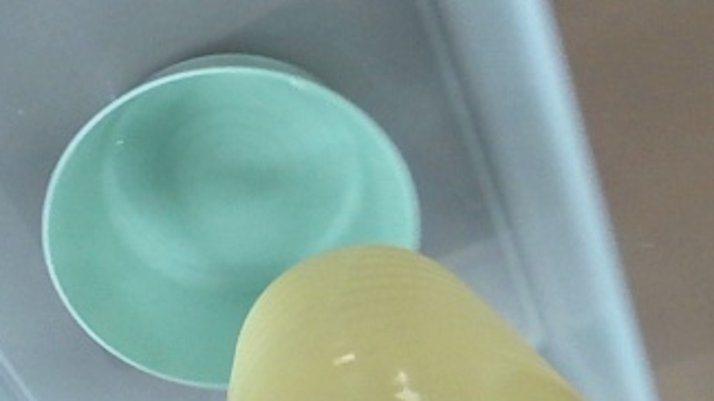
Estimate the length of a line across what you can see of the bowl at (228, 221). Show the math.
Real size ≈ 11.7 cm
Edge pixels: (74, 314), (357, 108)
Size in the image = √((357 - 74)² + (314 - 108)²) = 350 px
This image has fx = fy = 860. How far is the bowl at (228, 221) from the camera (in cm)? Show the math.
Depth = focal length · real size / size in the image = 860 · 11.7 / 350 = 28.7 cm
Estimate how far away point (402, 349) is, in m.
0.158
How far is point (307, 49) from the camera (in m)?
0.296
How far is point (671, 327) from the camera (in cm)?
35.9
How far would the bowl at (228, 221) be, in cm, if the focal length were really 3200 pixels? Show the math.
Depth = focal length · real size / size in the image = 3200 · 11.7 / 350 = 107.0 cm
